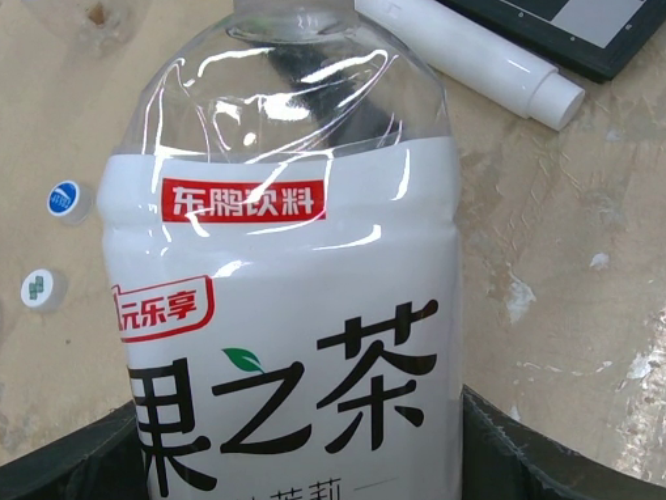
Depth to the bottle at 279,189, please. Approximately 3.3 inches.
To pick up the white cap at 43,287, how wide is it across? Approximately 1.3 inches.
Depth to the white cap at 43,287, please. Approximately 14.2 inches.
